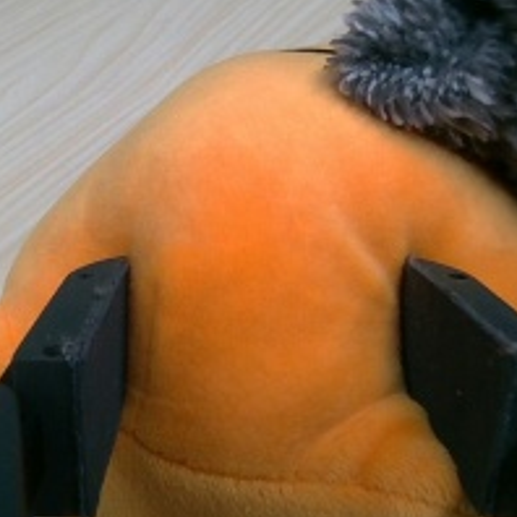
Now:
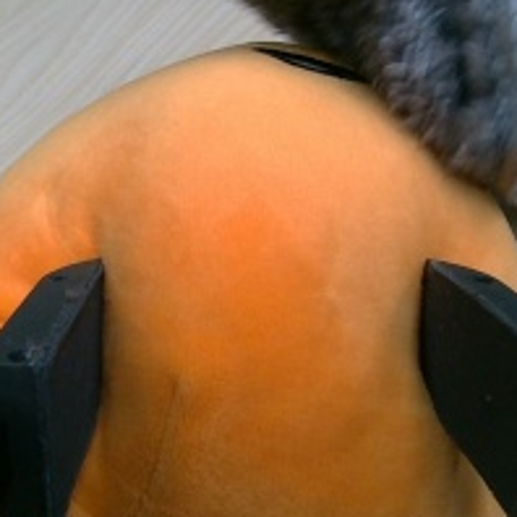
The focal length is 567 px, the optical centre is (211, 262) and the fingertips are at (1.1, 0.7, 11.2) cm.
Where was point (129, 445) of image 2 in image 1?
[316, 460]
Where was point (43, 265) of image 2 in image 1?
[247, 235]
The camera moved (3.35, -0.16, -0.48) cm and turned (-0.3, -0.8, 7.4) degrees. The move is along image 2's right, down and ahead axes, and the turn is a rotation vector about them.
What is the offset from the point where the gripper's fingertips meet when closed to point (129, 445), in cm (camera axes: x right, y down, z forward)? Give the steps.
Match in image 1: (316, 460)
Lens distortion: small
Without the rotation = (316, 460) rotated by (0.3, 0.8, -7.4) degrees = (348, 442)
Parallax in x = 348 - 129 = 219 px
Pixels from centre = 348 - 211 = 137 px
Depth = (focal length · move right - pixels from centre · move ahead) / parallax = (567 · 3.35 - 137 · (-0.48)) / 219 = (1899.45 - (-65.76)) / 219 = 1965.21 / 219 = 9.0 cm
Right of the camera = (x - centre x) · depth / focal length = (129 - 211) · 9.0 / 567 = -1.3 cm
Down from the camera = (y - centre y) · depth / focal length = (445 - 262) · 9.0 / 567 = 2.9 cm
From the fingertips = (right, down, depth) - fingertips = (-1.3, 2.9, 9.0) - (1.1, 0.7, 11.2) = (-2.4, 2.2, -2.2) cm
Between the fingers? maybe
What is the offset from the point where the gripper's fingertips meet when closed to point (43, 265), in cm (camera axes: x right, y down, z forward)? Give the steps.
Match in image 1: (247, 235)
Lens distortion: small
Without the rotation = (247, 235) rotated by (0.3, 0.8, -7.4) degrees = (251, 227)
Parallax in x = 251 - 43 = 208 px
Pixels from centre = 251 - 211 = 40 px
Depth = (focal length · move right - pixels from centre · move ahead) / parallax = (567 · 3.35 - 40 · (-0.48)) / 208 = (1899.45 - (-19.2)) / 208 = 1918.65 / 208 = 9.2 cm
Right of the camera = (x - centre x) · depth / focal length = (43 - 211) · 9.2 / 567 = -2.7 cm
Down from the camera = (y - centre y) · depth / focal length = (265 - 262) · 9.2 / 567 = 0.0 cm
From the fingertips = (right, down, depth) - fingertips = (-2.7, 0.0, 9.2) - (1.1, 0.7, 11.2) = (-3.8, -0.7, -2.0) cm
Between the fingers? maybe
